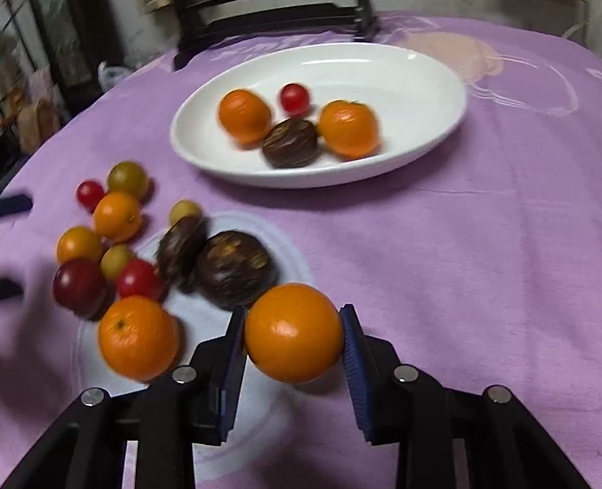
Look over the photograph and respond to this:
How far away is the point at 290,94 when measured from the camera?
248 mm

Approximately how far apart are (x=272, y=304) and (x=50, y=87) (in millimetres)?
2057

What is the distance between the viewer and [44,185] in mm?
311

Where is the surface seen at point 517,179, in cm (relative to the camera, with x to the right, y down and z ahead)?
(15.1, -4.4, 18.0)

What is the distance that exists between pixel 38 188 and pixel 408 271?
437mm

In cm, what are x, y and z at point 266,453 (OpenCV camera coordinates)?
(-1.4, 8.9, 11.4)

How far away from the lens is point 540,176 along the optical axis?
17.5 centimetres

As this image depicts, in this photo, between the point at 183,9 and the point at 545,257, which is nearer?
the point at 545,257

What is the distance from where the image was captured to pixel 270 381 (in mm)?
136

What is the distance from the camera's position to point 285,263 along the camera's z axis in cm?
17.5

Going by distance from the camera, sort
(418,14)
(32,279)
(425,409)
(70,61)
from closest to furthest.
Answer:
(425,409)
(32,279)
(418,14)
(70,61)

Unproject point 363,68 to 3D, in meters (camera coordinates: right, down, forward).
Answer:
(0.068, -0.189, 0.300)

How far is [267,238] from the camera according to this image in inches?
7.43

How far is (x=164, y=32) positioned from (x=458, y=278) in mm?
1561

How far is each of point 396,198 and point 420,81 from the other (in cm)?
15.2

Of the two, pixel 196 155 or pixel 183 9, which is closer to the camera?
pixel 196 155

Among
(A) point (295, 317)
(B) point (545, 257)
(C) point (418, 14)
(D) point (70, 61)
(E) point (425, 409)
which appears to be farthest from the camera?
(D) point (70, 61)

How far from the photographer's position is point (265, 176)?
0.568 feet

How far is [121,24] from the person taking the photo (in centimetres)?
113.6

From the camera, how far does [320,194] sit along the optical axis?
0.204 metres

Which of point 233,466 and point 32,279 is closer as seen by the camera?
point 233,466

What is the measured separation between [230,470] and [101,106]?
1.809 ft
